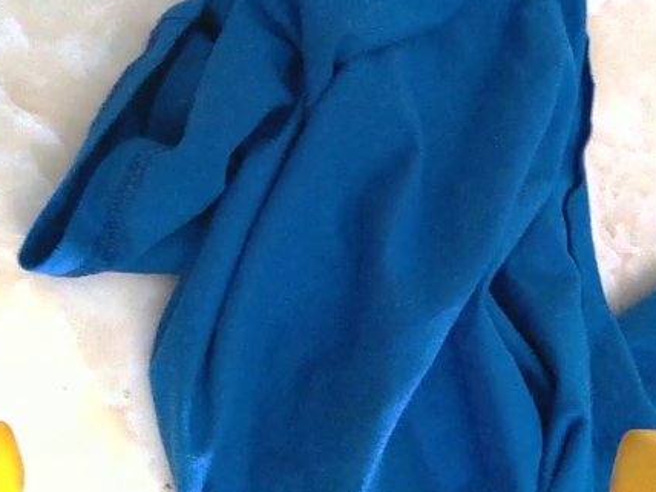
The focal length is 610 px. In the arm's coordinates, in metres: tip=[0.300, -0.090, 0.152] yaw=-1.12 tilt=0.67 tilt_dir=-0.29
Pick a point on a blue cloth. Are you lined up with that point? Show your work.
Blue cloth: pixel (402, 382)
Where the gripper would land if lowered vertically: (134, 340)
Error right in the picture ≈ 0.070 m
Error up in the picture ≈ -0.009 m
Picture right, in the arm's axes = (cos(yaw), sin(yaw)) = (cos(-1.12), sin(-1.12)) = (0.436, -0.900)
Picture up, in the arm's axes = (-sin(yaw), cos(yaw)) = (0.900, 0.436)
Move = error right × picture right + error up × picture up = 0.070 × (0.436, -0.900) + (-0.009) × (0.900, 0.436) = (0.022, -0.067) m
Goal = tip + move = (0.300, -0.090) + (0.022, -0.067) = (0.322, -0.157) m
Distance to move = √(0.022² + (-0.067)²) = 0.071 m
Lined up (within 0.02 m)? 0.071 ≥ 0.02, so no
